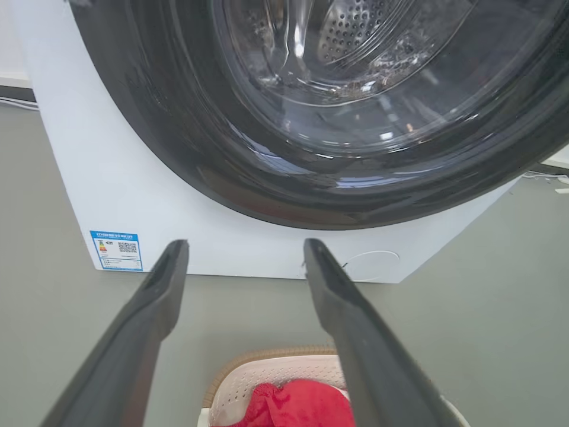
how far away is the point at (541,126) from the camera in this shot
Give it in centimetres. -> Roughly 29.8 cm.
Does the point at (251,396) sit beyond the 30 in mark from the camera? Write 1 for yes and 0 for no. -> 0
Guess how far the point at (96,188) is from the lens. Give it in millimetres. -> 317 mm from the camera.
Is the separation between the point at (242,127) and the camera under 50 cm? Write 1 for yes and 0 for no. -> 1
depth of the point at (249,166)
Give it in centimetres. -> Roughly 30.4 cm.
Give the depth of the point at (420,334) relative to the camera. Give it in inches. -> 22.0 in.
